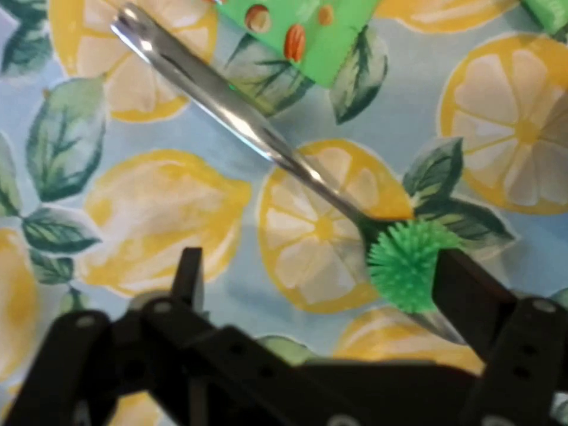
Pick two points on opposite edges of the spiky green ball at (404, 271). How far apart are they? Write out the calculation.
True size ≈ 3.9 cm
Endpoints: (392, 304), (425, 221)
Apparent size = √((425 − 392)² + (304 − 221)²) = 89 px
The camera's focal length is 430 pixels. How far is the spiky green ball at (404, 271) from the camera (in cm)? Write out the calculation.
Distance from the camera = focal length × true size ÷ apparent size = 430 × 3.9 ÷ 89 = 18.8 cm
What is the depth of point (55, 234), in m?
0.20
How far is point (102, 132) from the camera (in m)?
0.19
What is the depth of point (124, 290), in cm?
20.6
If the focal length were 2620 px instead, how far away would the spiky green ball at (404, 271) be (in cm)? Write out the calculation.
Distance from the camera = focal length × true size ÷ apparent size = 2620 × 3.9 ÷ 89 = 114.8 cm
